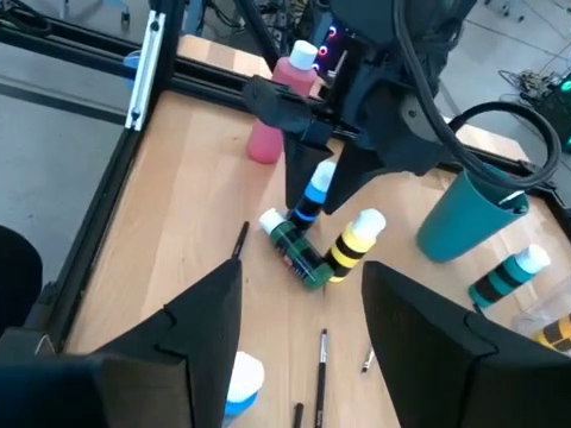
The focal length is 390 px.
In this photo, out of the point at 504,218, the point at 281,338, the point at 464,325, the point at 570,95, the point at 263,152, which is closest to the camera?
the point at 464,325

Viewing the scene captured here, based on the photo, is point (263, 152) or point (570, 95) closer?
point (263, 152)

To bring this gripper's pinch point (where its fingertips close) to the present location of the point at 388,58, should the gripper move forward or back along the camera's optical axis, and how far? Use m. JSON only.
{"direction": "forward", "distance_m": 0.158}

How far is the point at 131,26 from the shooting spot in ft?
7.247

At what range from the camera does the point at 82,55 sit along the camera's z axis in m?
0.527

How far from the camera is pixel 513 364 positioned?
57 millimetres

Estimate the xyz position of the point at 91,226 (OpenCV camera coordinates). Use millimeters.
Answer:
(-194, 12, 377)

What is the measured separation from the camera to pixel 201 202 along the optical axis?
1.477ft

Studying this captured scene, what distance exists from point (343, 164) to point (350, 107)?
0.080 meters

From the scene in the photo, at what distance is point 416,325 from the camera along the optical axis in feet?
0.251

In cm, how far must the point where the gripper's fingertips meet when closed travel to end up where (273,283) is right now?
30.9

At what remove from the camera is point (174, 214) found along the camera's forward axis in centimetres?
42.6

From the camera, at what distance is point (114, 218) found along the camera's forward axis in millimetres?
397

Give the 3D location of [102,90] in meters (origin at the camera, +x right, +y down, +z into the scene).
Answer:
(-0.853, -0.575, 1.760)

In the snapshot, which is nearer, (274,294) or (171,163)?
(274,294)

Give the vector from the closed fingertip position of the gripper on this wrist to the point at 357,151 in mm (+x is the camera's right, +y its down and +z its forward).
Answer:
(58, -74, 241)

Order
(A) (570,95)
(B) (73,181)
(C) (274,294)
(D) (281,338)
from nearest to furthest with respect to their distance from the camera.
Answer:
(D) (281,338)
(C) (274,294)
(B) (73,181)
(A) (570,95)

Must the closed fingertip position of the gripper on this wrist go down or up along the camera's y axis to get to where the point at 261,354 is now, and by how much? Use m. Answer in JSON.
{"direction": "down", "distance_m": 0.113}

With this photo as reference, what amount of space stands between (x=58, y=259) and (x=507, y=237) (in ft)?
3.981

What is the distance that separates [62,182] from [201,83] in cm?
105.1

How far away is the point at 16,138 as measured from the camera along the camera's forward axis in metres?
1.422

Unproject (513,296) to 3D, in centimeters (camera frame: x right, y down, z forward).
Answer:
(31.0, 11.3, 53.8)

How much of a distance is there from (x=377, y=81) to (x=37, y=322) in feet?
1.005

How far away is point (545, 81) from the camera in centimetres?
375.9

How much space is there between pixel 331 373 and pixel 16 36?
0.584 metres

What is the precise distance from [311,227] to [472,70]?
3.844 metres

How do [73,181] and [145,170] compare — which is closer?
[145,170]
